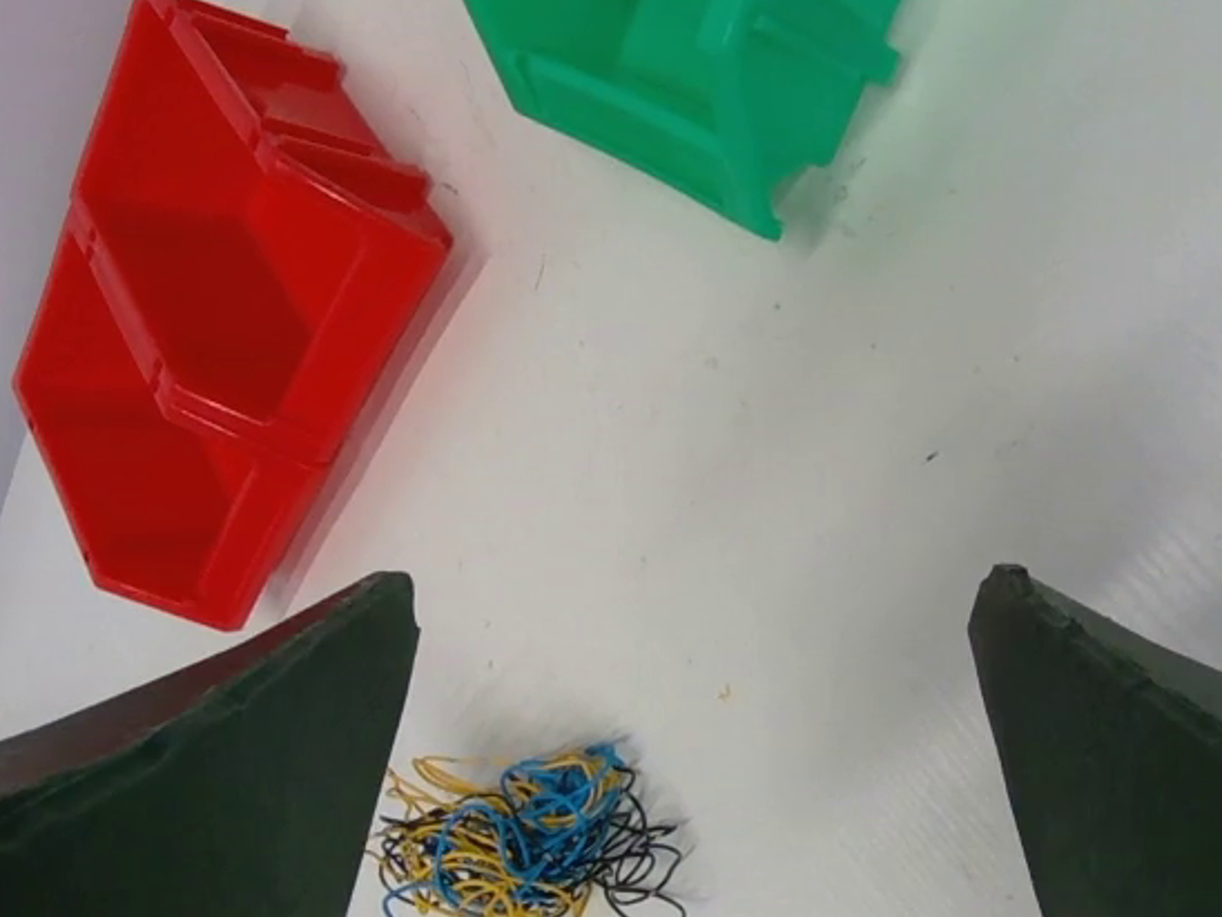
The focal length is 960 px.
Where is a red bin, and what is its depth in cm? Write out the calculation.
Location: (257, 239)
Opposite edges: (130, 596), (316, 51)
Apparent size = sqrt((316 - 130)^2 + (596 - 51)^2) = 576 px
Real size ≈ 27.1 cm
Distance from the camera = focal length * real size / apparent size = 960 * 27.1 / 576 = 45.2 cm
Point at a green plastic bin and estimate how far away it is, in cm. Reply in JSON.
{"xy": [632, 21], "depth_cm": 34.3}
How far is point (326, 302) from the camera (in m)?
0.469
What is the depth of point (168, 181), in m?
0.468
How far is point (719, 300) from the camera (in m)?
0.331
